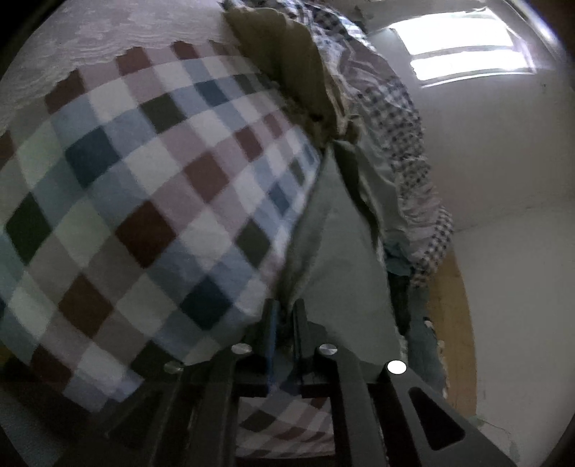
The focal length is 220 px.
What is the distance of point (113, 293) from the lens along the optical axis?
77 millimetres

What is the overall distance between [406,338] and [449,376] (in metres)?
0.41

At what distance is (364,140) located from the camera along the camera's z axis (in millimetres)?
553

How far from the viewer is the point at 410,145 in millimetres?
814

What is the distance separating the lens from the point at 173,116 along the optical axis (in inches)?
3.94

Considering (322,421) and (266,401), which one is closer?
(266,401)

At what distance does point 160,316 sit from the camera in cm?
9.4

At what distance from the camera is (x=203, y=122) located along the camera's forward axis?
0.382 ft

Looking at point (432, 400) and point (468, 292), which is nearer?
point (432, 400)

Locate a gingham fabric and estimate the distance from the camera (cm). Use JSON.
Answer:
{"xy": [403, 119], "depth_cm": 71.5}

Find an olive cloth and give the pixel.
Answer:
(288, 54)

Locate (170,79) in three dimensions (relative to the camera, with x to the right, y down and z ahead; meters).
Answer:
(-0.072, -0.108, 0.096)

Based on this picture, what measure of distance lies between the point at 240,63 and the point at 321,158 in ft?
0.51

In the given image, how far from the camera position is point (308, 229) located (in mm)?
189

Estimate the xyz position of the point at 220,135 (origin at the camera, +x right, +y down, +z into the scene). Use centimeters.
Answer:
(-4.1, -7.4, 12.7)

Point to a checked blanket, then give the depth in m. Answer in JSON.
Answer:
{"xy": [144, 198], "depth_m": 0.089}

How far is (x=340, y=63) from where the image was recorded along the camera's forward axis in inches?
21.63

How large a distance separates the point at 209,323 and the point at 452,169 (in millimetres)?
1645

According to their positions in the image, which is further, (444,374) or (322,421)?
(444,374)

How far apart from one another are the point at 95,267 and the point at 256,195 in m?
0.11

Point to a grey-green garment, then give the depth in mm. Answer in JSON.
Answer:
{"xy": [341, 259], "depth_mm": 215}
